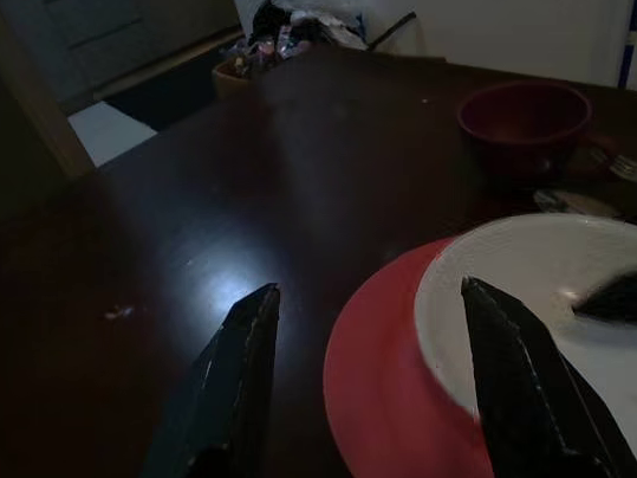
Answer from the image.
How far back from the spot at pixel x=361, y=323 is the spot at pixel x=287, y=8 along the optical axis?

Roughly 44.9 in.

